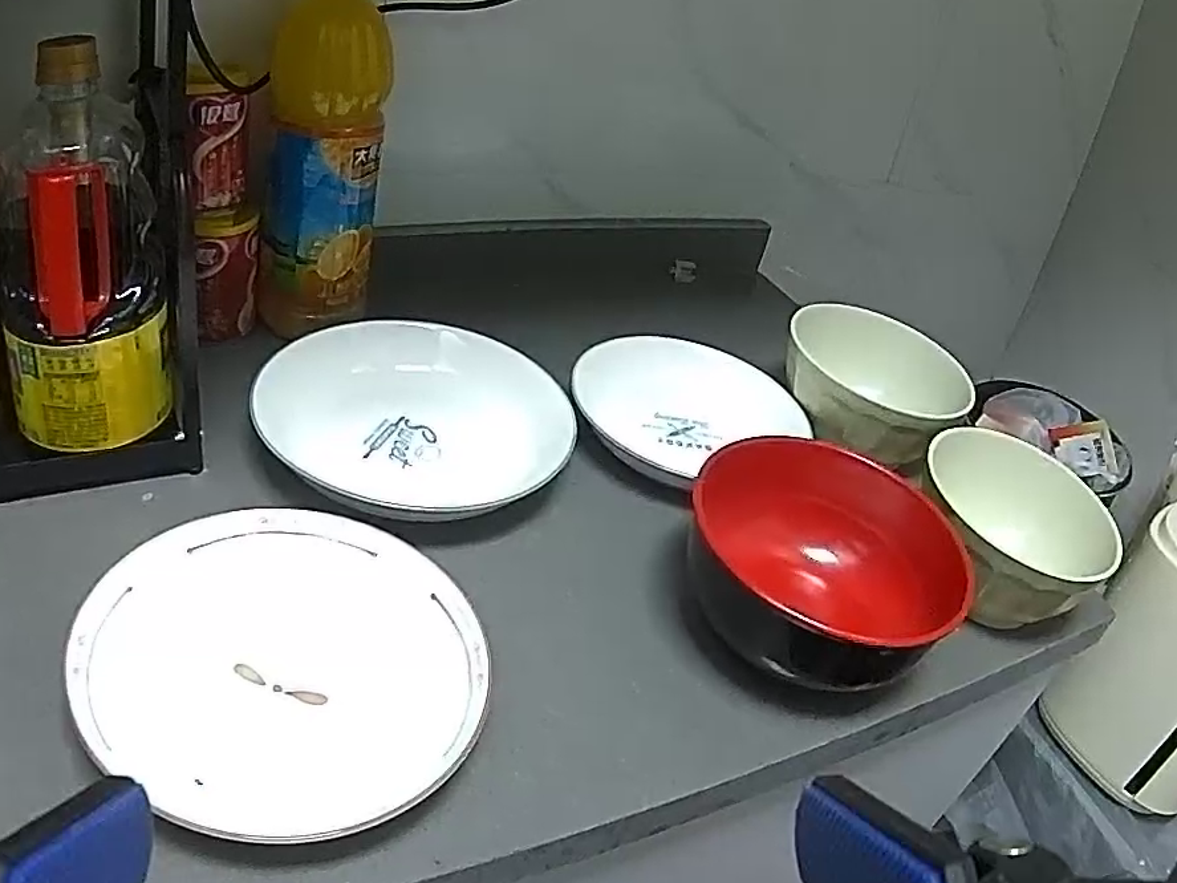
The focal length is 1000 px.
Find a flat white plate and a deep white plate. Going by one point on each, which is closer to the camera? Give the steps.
Flat white plate: pixel (277, 673), depth: about 46.8 cm
Deep white plate: pixel (412, 414), depth: about 64.2 cm
Compare the depths: 46.8 < 64.2
Closer to the camera: flat white plate
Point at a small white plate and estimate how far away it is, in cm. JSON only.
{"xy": [681, 410], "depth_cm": 69.7}
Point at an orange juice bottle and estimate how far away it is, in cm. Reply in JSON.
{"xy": [328, 146], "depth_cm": 59.5}
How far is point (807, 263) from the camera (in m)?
0.967
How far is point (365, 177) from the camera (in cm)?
62.5
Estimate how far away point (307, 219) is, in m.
0.629
